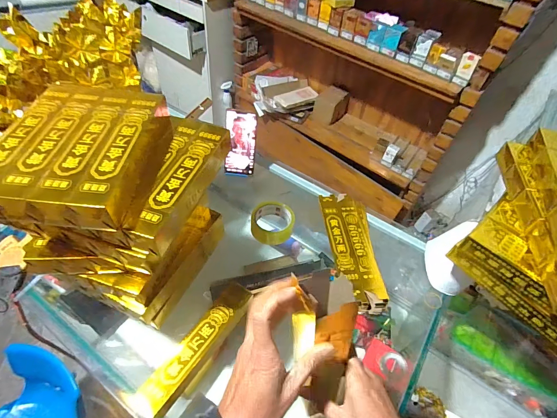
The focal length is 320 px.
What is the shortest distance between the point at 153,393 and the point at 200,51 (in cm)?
165.8

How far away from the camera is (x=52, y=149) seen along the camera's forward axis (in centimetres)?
38.3

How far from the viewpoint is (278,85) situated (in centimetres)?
179.2

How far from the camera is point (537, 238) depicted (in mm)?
466

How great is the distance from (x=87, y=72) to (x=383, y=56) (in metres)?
1.070

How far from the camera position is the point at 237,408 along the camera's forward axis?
0.928 ft

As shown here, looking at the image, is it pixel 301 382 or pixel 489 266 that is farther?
pixel 489 266

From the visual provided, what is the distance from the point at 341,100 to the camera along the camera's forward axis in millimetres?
1640

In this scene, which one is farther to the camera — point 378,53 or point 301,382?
point 378,53

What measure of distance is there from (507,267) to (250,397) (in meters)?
0.399

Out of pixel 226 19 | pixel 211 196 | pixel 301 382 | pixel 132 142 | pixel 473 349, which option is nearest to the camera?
pixel 301 382

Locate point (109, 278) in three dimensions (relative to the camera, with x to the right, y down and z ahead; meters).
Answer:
(-0.254, 0.105, 0.466)

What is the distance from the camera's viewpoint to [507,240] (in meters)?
0.475

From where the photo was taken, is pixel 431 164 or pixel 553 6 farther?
pixel 431 164

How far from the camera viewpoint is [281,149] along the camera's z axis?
5.989 ft

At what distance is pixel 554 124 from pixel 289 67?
126.3cm

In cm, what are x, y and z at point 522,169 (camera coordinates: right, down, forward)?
(40.7, -6.6, 54.1)

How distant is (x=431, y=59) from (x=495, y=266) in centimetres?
97.0

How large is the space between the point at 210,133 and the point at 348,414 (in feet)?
1.365

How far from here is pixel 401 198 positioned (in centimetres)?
154.0

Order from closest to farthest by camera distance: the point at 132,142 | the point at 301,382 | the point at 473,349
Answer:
the point at 301,382 < the point at 132,142 < the point at 473,349

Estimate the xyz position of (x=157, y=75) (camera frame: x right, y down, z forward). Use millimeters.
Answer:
(-776, -845, 2043)

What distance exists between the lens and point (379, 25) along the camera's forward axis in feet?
4.064
